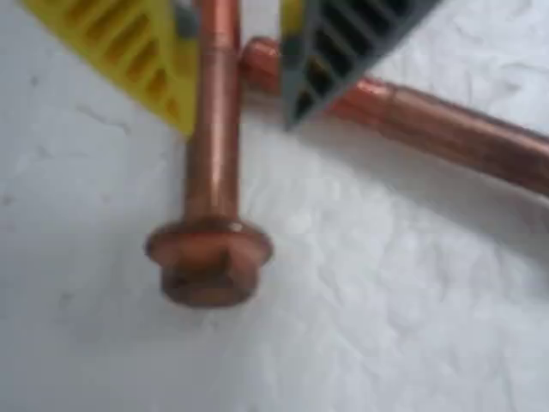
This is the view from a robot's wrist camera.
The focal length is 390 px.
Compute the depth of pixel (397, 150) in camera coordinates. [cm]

17.2 centimetres

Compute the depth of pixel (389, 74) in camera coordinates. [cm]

17.0 centimetres

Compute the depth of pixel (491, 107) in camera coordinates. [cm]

16.9 centimetres

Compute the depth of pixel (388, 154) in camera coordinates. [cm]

17.2 centimetres

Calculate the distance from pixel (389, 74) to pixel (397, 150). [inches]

1.3 inches

